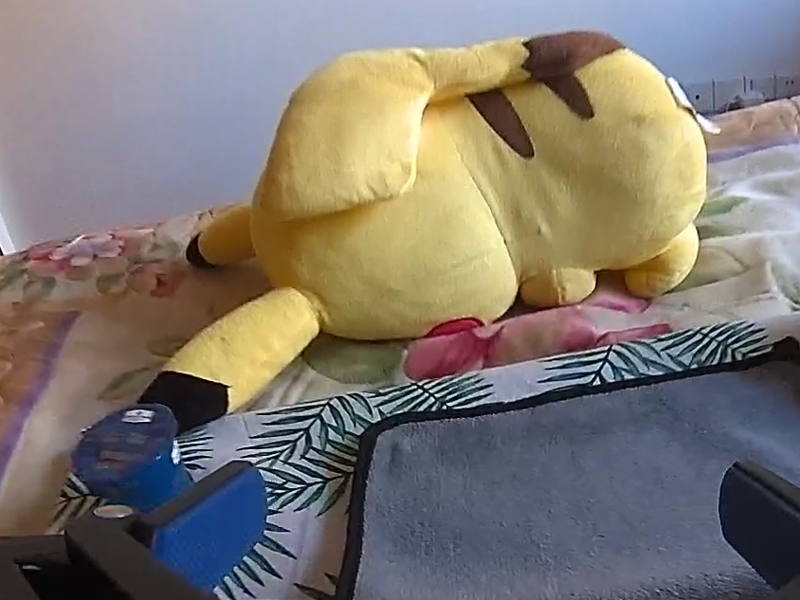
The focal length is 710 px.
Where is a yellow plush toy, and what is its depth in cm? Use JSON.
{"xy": [492, 189], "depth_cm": 55.4}
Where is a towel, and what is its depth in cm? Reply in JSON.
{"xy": [587, 501], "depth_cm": 37.3}
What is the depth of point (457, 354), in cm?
53.8
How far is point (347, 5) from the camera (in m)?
1.42
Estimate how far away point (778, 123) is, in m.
0.84
